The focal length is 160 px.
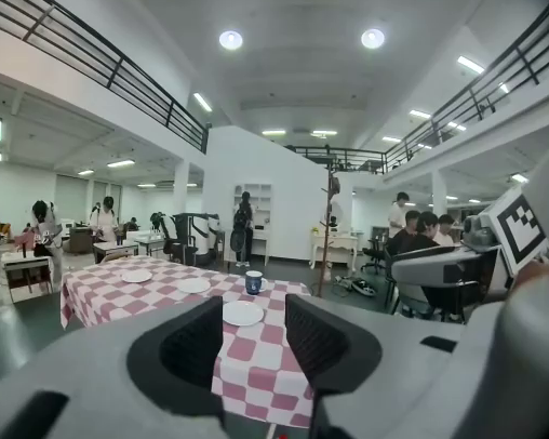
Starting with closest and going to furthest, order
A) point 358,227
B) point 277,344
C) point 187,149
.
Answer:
1. point 277,344
2. point 187,149
3. point 358,227

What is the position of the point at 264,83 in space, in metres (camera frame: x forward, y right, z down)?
(4.869, -0.240, -4.881)

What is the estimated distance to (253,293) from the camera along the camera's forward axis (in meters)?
0.68

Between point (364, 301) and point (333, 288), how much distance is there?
0.57 metres

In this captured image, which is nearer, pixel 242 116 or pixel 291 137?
pixel 242 116

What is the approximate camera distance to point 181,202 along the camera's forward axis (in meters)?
3.40

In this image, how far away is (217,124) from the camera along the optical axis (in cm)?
628.1

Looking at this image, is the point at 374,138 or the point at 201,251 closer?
the point at 201,251

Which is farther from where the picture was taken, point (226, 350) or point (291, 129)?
point (291, 129)

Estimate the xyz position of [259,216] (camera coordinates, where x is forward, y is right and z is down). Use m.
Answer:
(4.083, -0.363, -0.068)

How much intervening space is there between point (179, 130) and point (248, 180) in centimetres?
211.5

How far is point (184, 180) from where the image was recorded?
3.47 metres

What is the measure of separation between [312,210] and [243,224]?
5.776ft

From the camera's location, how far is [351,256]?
3.94 metres

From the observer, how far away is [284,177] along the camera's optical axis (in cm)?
405.9

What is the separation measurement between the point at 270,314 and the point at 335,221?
3.80 metres

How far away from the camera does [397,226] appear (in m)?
2.75

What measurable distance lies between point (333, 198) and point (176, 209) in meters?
3.82

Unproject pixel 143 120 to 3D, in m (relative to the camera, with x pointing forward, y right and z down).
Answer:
(2.025, -2.223, -1.741)

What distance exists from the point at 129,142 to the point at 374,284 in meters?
5.83

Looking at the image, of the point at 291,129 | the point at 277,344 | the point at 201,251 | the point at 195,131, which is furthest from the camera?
the point at 291,129

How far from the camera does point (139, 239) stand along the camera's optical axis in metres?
2.60

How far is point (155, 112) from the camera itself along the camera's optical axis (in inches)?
96.70
